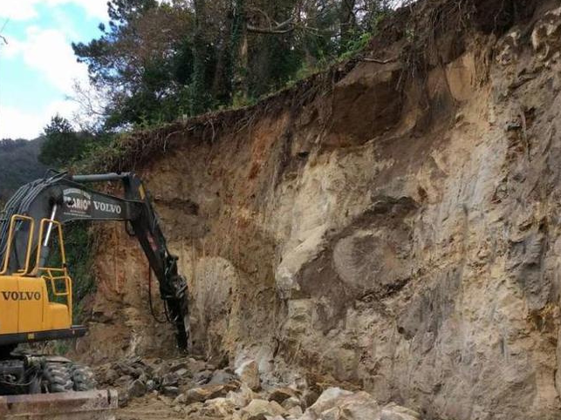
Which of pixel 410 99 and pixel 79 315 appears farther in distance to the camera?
pixel 79 315

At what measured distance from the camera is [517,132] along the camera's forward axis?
8020 mm

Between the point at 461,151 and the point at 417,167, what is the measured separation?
841 millimetres

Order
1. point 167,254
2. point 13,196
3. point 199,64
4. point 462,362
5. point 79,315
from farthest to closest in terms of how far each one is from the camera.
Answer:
point 199,64, point 79,315, point 167,254, point 13,196, point 462,362

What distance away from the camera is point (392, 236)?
31.9 feet

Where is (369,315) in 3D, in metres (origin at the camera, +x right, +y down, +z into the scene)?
(1.21, 1.44, 9.65)

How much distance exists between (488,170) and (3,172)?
39.8 meters

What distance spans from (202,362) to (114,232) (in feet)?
16.9

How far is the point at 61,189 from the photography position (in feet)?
31.0

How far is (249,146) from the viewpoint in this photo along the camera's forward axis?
1447 centimetres

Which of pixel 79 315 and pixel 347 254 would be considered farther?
pixel 79 315

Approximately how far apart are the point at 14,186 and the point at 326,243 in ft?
92.0

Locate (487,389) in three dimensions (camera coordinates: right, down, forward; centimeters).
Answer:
(212, 184, 734)

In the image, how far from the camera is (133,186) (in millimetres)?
12007

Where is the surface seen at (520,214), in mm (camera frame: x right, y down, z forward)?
(2539, 51, 7582)

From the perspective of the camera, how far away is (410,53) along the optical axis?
33.5 ft

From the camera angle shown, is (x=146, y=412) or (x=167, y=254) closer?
(x=146, y=412)

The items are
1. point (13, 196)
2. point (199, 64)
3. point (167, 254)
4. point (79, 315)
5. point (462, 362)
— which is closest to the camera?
point (462, 362)

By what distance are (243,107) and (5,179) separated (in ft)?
97.9

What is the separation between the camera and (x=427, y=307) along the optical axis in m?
8.64

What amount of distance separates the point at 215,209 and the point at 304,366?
5786 mm

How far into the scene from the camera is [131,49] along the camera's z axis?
25.3m

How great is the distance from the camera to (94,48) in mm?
29626
